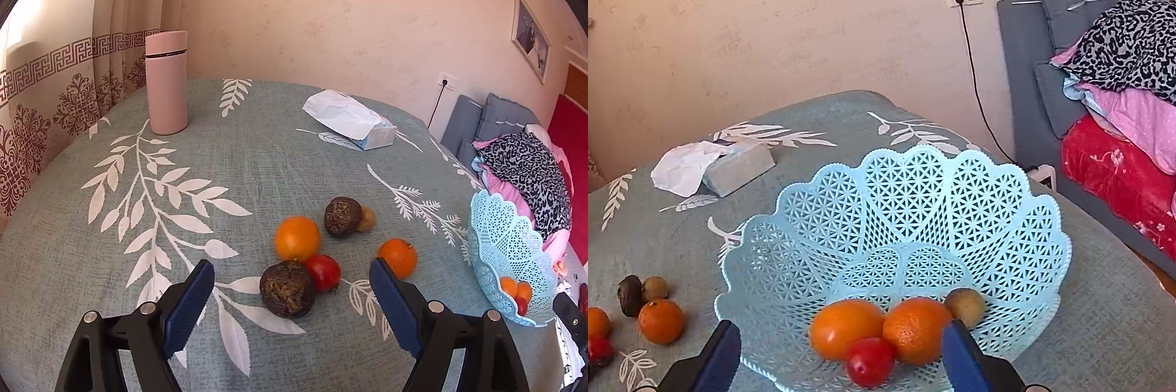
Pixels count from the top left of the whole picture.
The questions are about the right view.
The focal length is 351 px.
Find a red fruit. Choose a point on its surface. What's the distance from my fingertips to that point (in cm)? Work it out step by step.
Where the fingertips would meet: pixel (840, 333), depth ≈ 12.9 cm
Red fruit: pixel (869, 361), depth ≈ 16.4 cm
Forward = object depth - fingertip depth = 16.4 - 12.9 = 3.5 cm
Right of the fingertips ≈ 1.4 cm
Down from the fingertips ≈ 2.5 cm
Distance = sqrt(forward^2 + right^2 + down^2) = sqrt(3.5^2 + 1.4^2 + 2.5^2) = 4.5 cm
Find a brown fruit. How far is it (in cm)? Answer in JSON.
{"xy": [966, 306], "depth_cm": 18.6}
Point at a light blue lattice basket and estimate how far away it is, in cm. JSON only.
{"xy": [956, 199], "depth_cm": 26.3}
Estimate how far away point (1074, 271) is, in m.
0.194
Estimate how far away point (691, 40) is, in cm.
95.9
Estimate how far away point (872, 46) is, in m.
1.147
